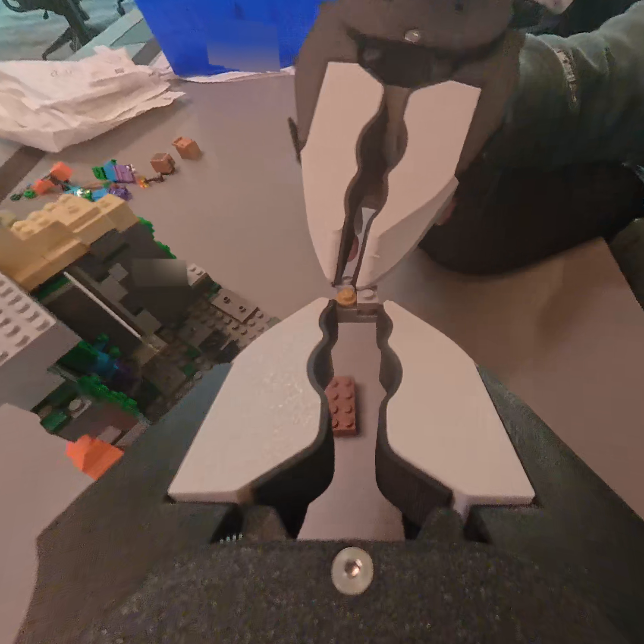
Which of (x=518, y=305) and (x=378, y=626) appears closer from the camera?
(x=378, y=626)

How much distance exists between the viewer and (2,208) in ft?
1.326

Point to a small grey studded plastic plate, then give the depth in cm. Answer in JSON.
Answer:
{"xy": [359, 306], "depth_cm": 13.0}

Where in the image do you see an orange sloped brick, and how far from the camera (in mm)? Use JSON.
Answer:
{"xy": [92, 456], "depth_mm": 181}

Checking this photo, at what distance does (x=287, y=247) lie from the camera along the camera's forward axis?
29.3cm

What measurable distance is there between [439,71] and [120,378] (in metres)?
0.230

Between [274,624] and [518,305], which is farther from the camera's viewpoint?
[518,305]

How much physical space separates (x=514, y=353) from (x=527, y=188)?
0.142 meters

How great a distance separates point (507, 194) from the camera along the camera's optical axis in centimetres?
25.7

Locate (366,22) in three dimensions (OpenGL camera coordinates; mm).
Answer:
(20, 123, -145)

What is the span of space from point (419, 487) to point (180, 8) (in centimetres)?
65.1

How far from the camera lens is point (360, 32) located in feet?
0.476

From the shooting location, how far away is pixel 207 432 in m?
0.076

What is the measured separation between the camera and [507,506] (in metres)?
0.058

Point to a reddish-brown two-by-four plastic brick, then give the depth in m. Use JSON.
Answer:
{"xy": [343, 406], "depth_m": 0.191}

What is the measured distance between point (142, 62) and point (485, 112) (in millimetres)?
748

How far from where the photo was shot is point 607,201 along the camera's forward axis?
9.21 inches

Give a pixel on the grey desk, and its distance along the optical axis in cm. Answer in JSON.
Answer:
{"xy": [505, 347], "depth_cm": 20.4}

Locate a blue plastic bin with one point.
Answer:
(249, 11)

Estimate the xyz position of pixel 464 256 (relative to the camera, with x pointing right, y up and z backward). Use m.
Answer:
(0.102, 0.046, -0.236)

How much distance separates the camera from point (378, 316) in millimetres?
117
